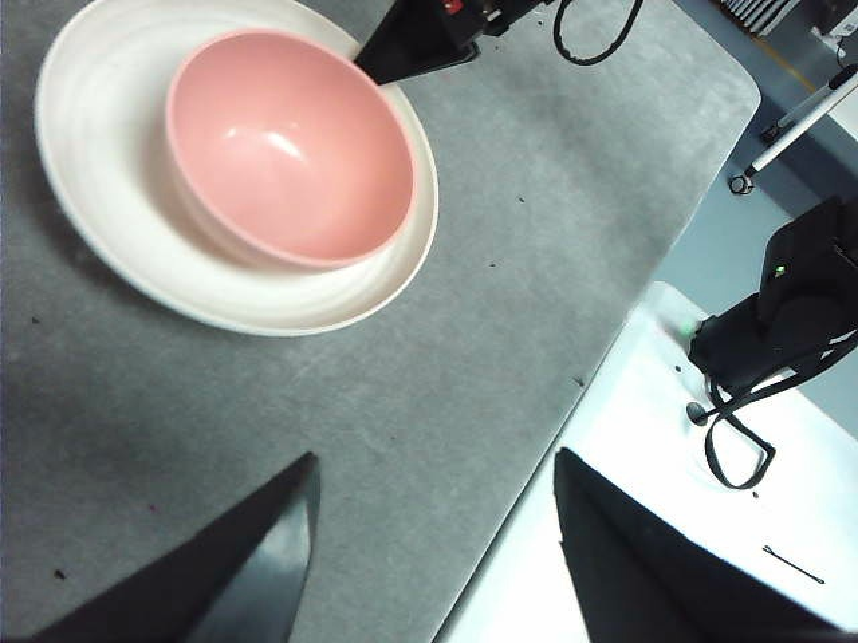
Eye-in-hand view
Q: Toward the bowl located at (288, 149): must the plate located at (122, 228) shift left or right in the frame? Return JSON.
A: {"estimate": "right"}
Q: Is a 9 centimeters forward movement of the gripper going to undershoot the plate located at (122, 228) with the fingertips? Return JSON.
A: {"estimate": true}
